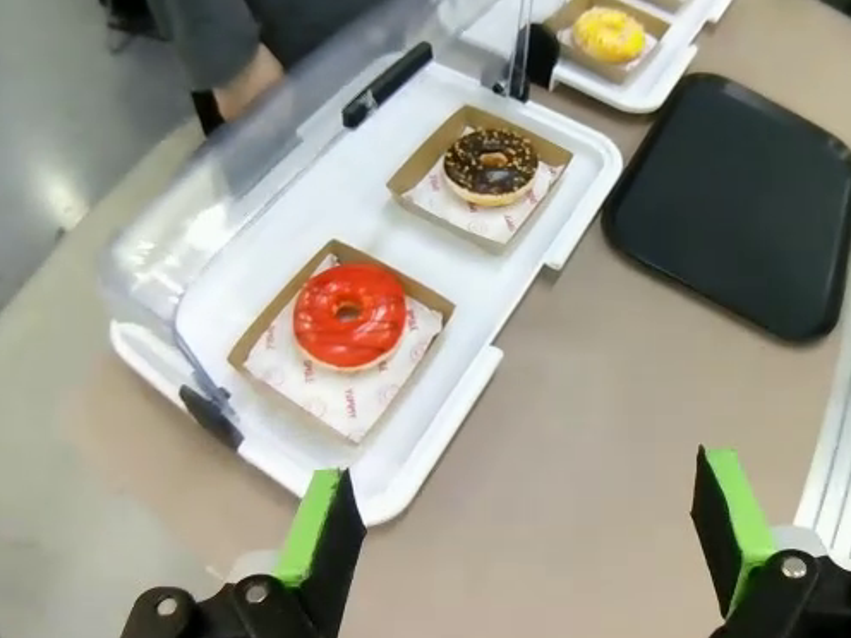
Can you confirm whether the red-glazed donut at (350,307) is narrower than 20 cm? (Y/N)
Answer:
Y
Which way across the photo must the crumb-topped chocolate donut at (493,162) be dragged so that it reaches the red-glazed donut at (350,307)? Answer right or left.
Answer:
left
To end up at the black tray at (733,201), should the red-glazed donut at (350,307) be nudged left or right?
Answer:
right
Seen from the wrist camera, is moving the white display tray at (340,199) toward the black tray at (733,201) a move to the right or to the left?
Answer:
right
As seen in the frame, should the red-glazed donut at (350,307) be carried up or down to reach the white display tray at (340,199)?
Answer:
up
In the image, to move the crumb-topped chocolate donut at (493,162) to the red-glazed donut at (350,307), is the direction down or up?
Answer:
down
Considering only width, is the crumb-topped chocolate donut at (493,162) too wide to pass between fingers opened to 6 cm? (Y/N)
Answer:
Y
